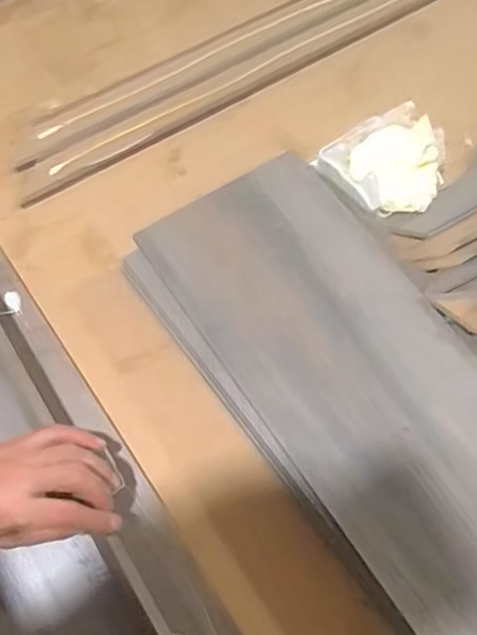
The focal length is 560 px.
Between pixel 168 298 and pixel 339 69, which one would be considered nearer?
pixel 168 298

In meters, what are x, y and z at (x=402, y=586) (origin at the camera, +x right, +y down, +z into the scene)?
(0.132, 0.218, 0.441)

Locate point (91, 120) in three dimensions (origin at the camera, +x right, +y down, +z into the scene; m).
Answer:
(-0.167, -0.221, 0.640)

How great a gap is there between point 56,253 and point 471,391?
1.381ft

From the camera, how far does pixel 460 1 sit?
727 mm

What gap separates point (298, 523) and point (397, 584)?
90 millimetres

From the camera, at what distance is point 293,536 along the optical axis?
1.528ft

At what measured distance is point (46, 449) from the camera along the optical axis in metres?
0.415

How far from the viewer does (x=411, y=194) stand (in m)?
0.599

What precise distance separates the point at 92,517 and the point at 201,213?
11.81 inches

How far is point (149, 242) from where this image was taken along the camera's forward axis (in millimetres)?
540

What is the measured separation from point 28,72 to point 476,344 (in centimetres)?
57.5

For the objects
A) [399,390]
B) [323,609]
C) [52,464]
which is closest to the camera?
[52,464]

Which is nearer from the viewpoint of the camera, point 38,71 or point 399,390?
point 399,390

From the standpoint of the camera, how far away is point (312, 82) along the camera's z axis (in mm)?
680

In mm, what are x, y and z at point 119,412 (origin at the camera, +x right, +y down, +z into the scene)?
(-111, 89, 513)

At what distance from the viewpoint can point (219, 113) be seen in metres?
0.661

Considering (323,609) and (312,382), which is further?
(312,382)

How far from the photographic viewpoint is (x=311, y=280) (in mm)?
543

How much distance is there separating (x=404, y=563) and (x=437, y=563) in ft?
0.085

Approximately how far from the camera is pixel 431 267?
57.5cm

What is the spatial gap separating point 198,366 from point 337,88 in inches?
14.81

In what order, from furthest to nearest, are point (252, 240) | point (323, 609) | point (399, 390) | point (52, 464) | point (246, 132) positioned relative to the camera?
point (246, 132)
point (252, 240)
point (399, 390)
point (323, 609)
point (52, 464)
